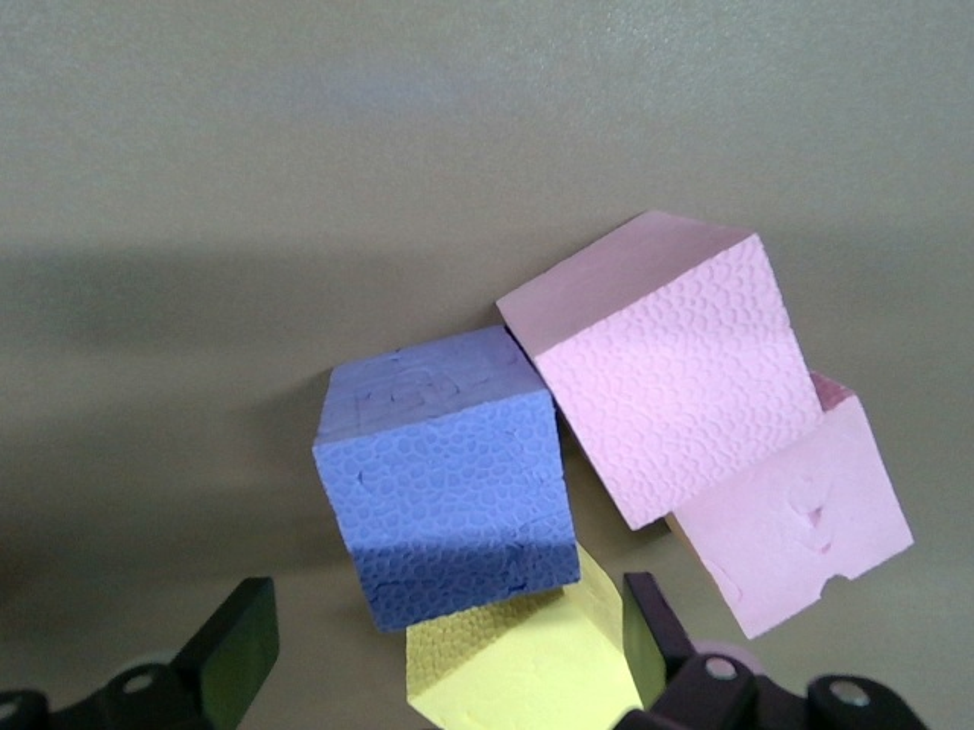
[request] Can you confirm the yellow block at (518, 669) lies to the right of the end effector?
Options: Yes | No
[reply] Yes
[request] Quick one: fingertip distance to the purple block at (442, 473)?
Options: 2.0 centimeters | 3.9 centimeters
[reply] 3.9 centimeters
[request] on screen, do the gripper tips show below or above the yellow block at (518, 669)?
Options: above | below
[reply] above
